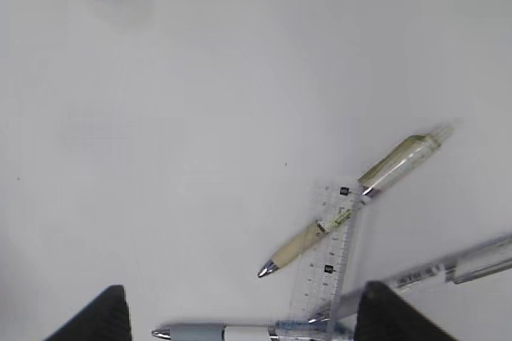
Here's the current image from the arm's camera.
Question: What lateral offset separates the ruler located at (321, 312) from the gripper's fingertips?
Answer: Centering the tool tip on the ruler located at (321, 312) calls for a sideways translation of 5.3cm to the right.

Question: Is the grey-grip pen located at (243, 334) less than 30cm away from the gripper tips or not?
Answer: yes

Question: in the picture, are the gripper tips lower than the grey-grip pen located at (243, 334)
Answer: No.

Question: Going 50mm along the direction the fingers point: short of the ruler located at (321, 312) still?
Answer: yes

